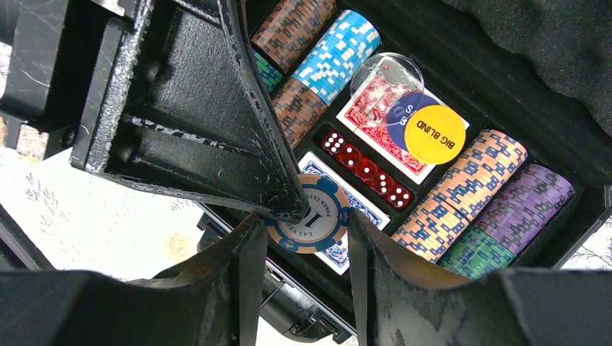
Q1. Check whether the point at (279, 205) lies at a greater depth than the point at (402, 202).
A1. no

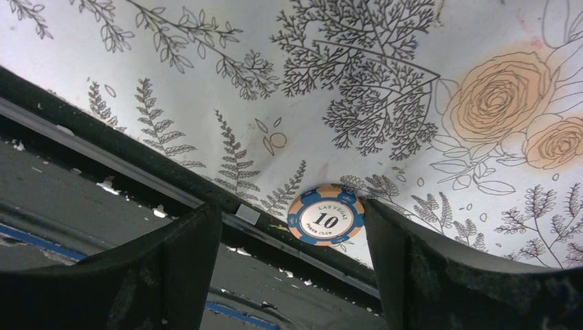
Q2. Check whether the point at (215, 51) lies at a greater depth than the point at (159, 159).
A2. no

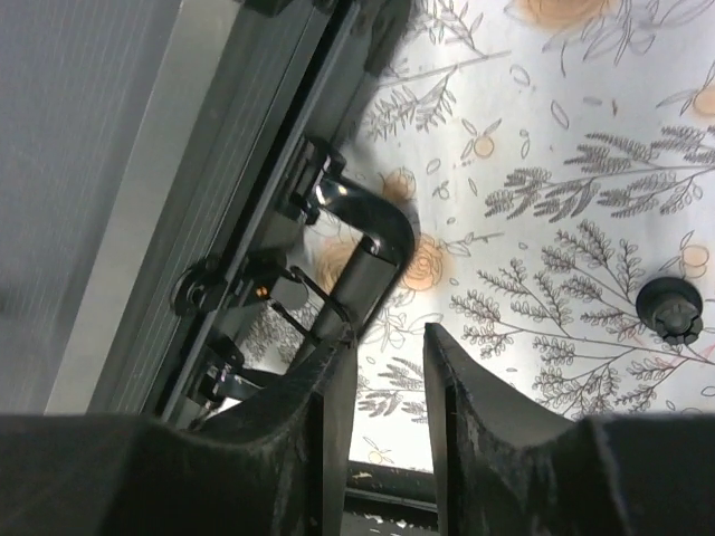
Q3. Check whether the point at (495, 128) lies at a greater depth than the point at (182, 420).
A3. no

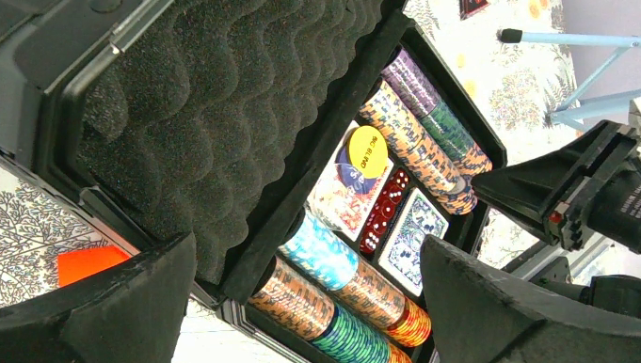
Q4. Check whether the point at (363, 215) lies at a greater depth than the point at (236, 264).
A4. yes

